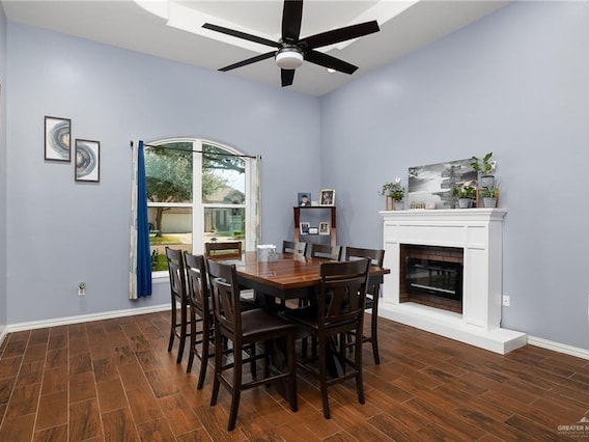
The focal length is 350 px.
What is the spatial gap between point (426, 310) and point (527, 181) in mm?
1742

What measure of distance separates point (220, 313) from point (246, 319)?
24cm

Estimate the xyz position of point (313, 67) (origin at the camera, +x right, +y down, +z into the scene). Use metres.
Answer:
(0.26, -2.12, 4.84)

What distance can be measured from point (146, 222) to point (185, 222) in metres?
0.65

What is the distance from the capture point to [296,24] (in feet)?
8.19

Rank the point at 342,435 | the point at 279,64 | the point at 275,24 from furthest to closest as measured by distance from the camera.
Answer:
the point at 275,24, the point at 279,64, the point at 342,435

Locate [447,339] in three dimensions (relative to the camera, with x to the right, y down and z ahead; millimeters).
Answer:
(1530, 1189, 3534)

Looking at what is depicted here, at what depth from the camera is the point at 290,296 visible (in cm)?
220

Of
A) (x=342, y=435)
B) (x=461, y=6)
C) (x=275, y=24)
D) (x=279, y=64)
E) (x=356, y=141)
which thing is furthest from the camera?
(x=356, y=141)

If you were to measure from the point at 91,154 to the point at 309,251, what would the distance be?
281cm

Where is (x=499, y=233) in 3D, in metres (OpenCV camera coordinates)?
(2.07, 0.13, 3.58)

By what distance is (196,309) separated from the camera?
276 centimetres

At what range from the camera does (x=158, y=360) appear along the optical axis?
9.61 ft

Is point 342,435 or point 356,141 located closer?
point 342,435

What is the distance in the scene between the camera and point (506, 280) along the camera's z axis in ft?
11.8

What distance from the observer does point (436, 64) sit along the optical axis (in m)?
4.24

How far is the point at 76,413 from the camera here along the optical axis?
2122 mm

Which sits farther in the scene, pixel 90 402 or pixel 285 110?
pixel 285 110

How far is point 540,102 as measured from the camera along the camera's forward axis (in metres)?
3.34

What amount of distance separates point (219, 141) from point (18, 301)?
306 centimetres

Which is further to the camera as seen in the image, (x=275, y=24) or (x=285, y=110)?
(x=285, y=110)

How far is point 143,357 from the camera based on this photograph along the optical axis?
2.99 m

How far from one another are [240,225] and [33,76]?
3.07 metres
